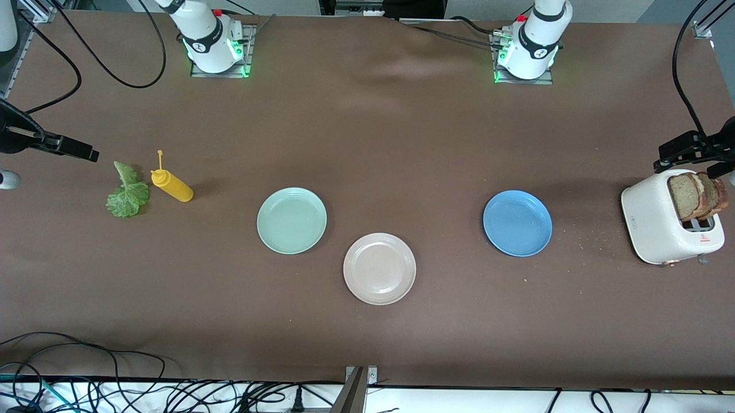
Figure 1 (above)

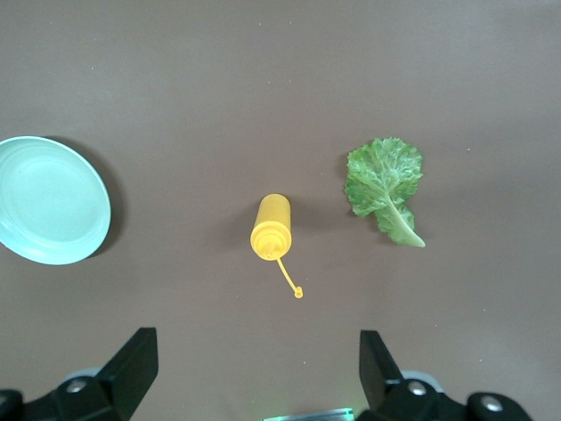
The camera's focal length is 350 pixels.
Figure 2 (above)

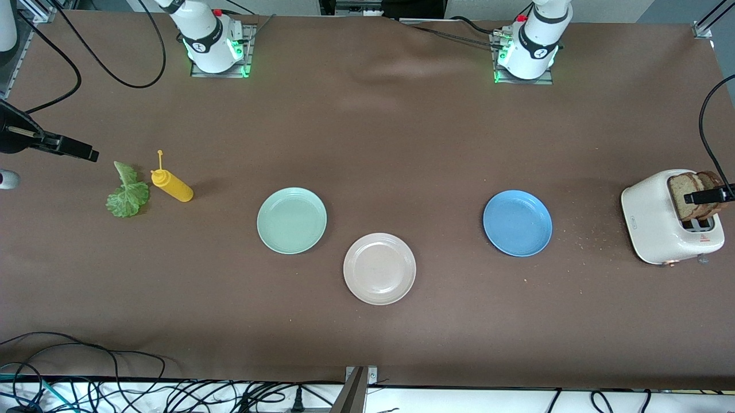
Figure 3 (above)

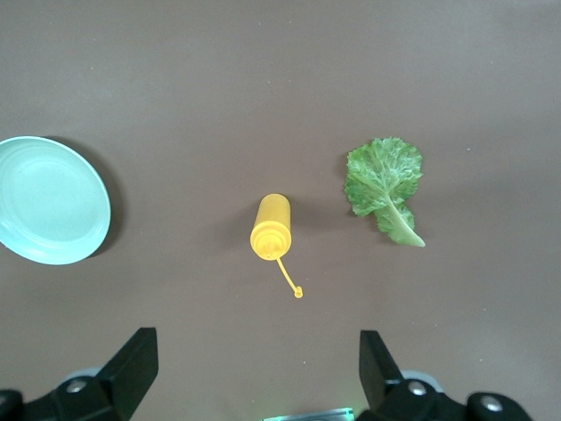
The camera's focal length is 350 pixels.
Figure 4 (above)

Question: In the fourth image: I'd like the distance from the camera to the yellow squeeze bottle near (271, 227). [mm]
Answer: 391 millimeters

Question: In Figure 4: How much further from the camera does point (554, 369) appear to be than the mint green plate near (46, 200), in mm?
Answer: 85 millimeters

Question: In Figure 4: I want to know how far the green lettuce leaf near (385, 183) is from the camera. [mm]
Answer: 493 millimeters

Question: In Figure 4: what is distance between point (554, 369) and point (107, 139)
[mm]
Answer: 855 millimeters

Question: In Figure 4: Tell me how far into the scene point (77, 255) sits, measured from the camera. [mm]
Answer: 540 millimeters

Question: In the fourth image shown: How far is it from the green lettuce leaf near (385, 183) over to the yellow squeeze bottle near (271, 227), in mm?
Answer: 199 millimeters

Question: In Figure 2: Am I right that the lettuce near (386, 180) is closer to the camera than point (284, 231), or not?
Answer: Nope

